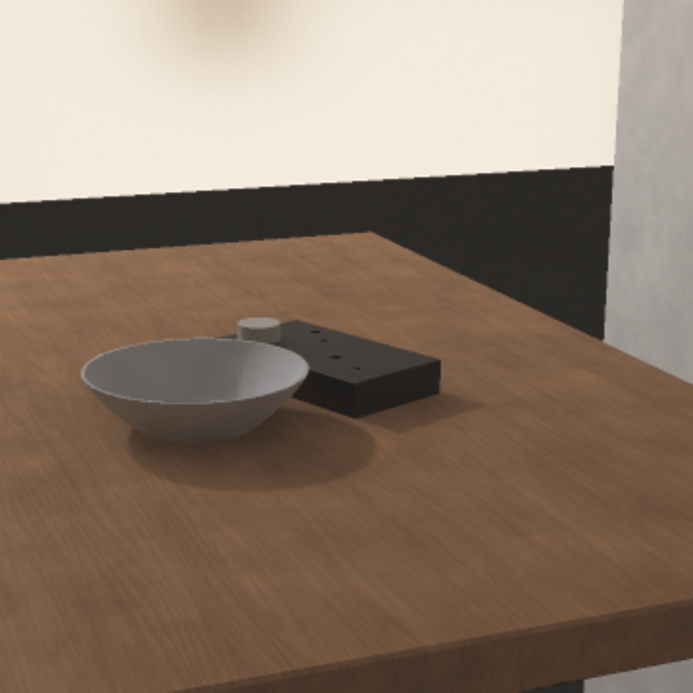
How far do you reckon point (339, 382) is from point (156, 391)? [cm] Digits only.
11.6

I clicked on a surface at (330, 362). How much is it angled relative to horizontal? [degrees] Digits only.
0

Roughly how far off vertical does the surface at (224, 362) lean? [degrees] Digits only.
41

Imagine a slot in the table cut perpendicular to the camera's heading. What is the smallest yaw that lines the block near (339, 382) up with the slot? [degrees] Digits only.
46

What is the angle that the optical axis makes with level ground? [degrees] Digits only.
16

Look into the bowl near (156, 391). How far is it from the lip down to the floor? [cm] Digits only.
3.0

